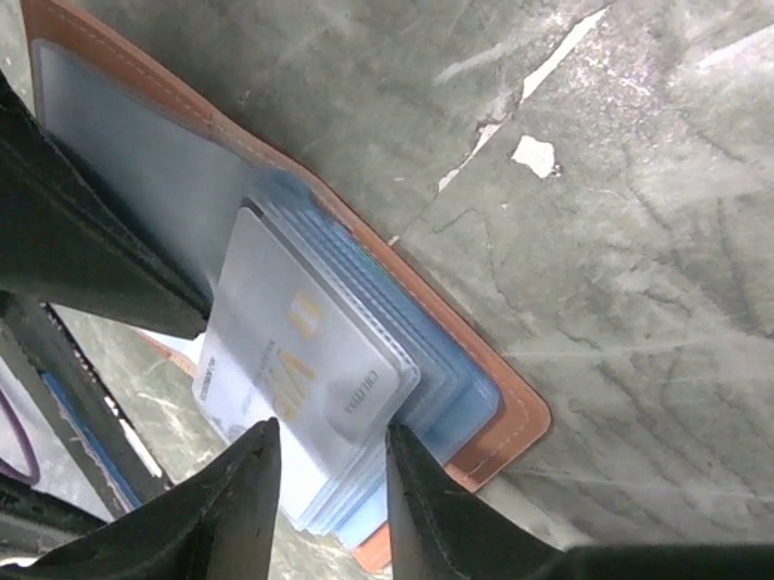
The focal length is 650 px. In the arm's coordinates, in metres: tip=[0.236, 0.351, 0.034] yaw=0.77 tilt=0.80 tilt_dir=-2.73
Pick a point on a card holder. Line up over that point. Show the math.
Card holder: pixel (517, 427)
Spot straight below the gripper: (351, 420)
Gap right in the picture: about 0.035 m
Gap up in the picture: about 0.010 m
Picture right, in the arm's axes = (cos(yaw), sin(yaw)) = (cos(0.77), sin(0.77)) = (0.718, 0.696)
Picture up, in the arm's axes = (-sin(yaw), cos(yaw)) = (-0.696, 0.718)
Move = gap right * picture right + gap up * picture up = 0.035 * (0.718, 0.696) + 0.010 * (-0.696, 0.718) = (0.018, 0.032) m
Goal = tip + move = (0.236, 0.351) + (0.018, 0.032) = (0.254, 0.383) m
Distance to move = sqrt(0.018^2 + 0.032^2) = 0.037 m
Lined up already (within 0.02 m)? 0.037 >= 0.02, so no
